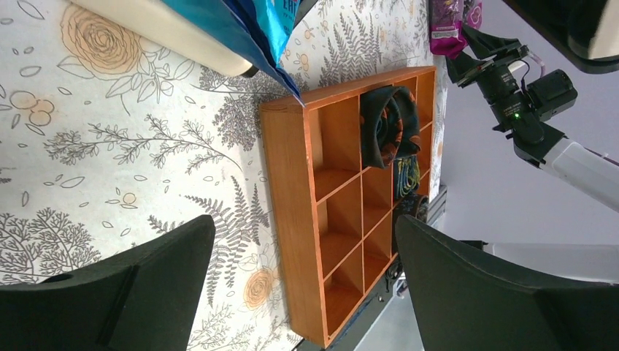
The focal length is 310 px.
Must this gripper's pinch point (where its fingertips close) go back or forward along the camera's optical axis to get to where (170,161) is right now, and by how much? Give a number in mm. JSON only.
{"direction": "forward", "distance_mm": 63}

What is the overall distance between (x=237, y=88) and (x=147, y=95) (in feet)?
0.238

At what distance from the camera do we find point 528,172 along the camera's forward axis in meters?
0.754

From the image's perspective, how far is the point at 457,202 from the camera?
34.68 inches

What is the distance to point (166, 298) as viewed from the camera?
0.099 meters

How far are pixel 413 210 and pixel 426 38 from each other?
34.3cm

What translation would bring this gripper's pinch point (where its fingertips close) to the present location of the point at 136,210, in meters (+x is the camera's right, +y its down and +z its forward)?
(-0.110, 0.002, 0.050)

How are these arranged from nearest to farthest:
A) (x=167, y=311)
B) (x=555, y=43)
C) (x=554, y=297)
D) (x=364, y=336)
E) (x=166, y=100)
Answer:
(x=554, y=297)
(x=167, y=311)
(x=555, y=43)
(x=166, y=100)
(x=364, y=336)

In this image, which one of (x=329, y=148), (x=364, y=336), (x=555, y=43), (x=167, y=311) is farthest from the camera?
(x=364, y=336)

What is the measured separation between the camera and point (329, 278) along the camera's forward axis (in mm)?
408

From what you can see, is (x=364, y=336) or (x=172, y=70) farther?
(x=364, y=336)

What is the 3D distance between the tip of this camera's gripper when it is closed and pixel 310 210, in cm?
12.6

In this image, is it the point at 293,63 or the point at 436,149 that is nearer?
the point at 293,63

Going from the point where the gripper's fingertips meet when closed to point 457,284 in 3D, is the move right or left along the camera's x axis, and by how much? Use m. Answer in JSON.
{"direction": "right", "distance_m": 0.044}

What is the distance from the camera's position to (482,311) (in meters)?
0.076

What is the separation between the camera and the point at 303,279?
1.031 ft

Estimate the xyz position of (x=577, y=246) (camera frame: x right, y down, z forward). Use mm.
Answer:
(422, 108, 492)

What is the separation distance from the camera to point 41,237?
6.37 inches

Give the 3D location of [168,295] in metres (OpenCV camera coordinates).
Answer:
(-0.046, 0.037, 0.100)

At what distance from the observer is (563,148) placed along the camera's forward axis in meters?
0.517

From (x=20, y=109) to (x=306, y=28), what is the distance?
0.235m

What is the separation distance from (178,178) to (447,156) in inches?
31.25

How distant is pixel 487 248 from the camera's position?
543 mm

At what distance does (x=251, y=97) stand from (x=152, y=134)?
8.9 centimetres

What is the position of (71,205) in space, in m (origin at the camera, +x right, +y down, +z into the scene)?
(-0.132, 0.014, 0.171)

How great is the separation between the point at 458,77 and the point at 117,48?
0.601 meters

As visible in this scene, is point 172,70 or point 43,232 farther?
point 172,70
